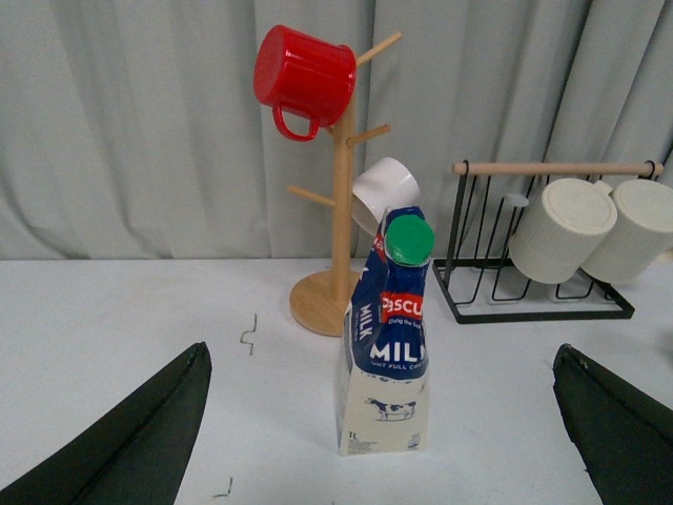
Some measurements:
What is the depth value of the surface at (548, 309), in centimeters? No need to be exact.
53 cm
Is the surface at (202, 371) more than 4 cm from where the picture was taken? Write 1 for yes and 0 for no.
1
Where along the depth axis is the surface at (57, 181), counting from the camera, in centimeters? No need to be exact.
52 cm
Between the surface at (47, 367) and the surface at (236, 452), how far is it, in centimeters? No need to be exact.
24 cm
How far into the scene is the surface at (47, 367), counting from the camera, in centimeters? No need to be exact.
44 cm
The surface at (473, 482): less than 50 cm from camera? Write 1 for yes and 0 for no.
1
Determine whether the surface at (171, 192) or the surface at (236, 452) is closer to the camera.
the surface at (236, 452)
